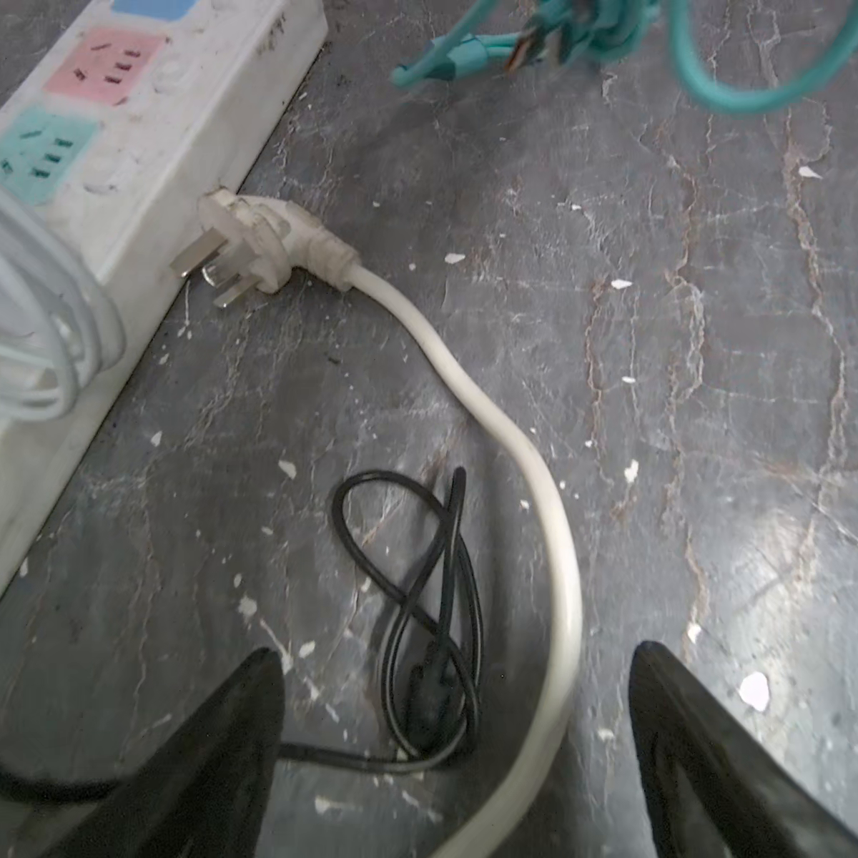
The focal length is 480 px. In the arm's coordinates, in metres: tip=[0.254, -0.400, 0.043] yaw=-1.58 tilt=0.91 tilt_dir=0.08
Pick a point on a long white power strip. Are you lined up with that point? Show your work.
Long white power strip: pixel (159, 91)
Spot straight below the gripper: (469, 673)
Offset right in the image ≈ -0.105 m
Offset up in the image ≈ 0.171 m
Image right, in the arm's axes = (cos(yaw), sin(yaw)) = (cos(-1.58), sin(-1.58)) = (-0.009, -1.000)
Image up, in the arm's axes = (-sin(yaw), cos(yaw)) = (1.000, -0.009)
Move = offset right × image right + offset up × image up = -0.105 × (-0.009, -1.000) + 0.171 × (1.000, -0.009) = (0.172, 0.103) m
New position = tip + move = (0.254, -0.400) + (0.172, 0.103) = (0.426, -0.297) m
Length of the move = √(0.172² + 0.103²) = 0.200 m
Lined up (within 0.02 m)? 0.200 ≥ 0.02, so no
